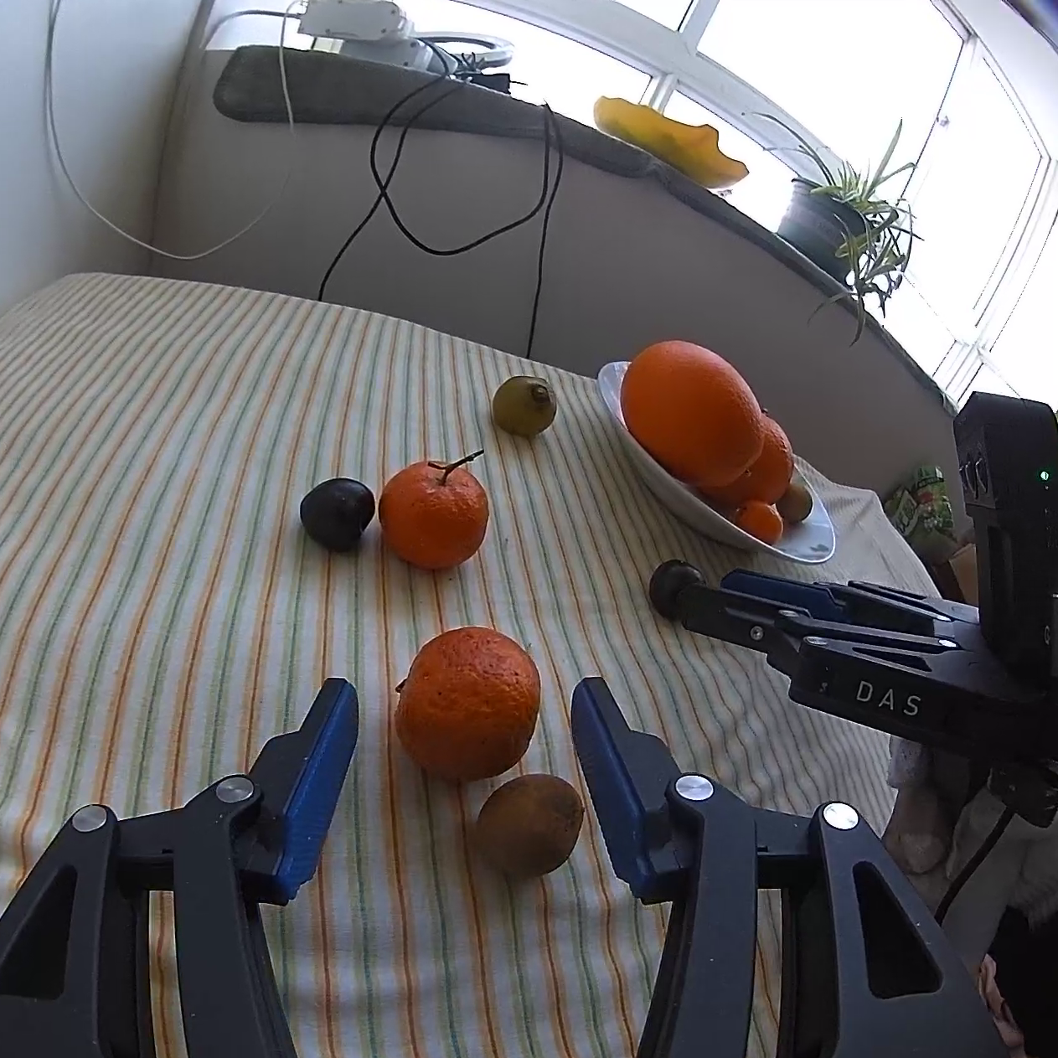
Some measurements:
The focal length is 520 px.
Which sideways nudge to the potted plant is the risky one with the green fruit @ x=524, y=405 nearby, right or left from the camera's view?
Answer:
left
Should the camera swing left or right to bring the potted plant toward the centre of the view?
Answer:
right
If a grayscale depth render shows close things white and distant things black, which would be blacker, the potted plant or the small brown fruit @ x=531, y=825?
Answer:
the potted plant
